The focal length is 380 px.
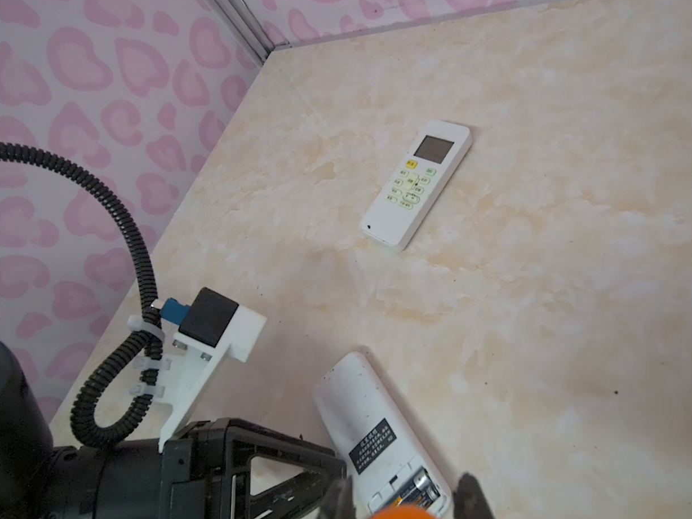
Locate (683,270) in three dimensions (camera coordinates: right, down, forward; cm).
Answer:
(22.0, 0.6, 21.8)

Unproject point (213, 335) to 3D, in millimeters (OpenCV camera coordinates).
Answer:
(-79, 45, 246)

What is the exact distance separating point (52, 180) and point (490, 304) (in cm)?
60.6

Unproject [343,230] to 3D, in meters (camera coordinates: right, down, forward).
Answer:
(0.000, -0.027, 0.408)

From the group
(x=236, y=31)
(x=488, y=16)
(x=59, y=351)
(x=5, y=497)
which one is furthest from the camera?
(x=236, y=31)

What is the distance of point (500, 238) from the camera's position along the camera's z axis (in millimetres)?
302

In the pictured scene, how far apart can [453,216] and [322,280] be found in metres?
0.145

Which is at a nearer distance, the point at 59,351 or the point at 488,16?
the point at 488,16

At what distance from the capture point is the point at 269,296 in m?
0.424

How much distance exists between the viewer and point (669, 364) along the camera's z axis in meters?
0.201

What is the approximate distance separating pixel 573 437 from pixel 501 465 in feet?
0.160

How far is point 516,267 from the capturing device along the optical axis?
0.930ft

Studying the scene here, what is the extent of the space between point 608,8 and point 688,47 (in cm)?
9.2

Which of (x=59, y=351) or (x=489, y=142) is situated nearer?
(x=489, y=142)

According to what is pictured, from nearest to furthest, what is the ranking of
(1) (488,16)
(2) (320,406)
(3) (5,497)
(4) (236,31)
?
(3) (5,497) → (2) (320,406) → (1) (488,16) → (4) (236,31)

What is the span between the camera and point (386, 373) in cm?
30.4

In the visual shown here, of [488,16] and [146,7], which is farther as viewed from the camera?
[146,7]

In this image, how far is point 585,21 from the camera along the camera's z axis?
0.356 metres

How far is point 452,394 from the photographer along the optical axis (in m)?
0.266

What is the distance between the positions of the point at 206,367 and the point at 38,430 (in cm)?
7.7

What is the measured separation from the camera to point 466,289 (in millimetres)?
299

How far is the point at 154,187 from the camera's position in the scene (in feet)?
2.229

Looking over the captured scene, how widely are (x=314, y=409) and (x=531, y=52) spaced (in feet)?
1.274
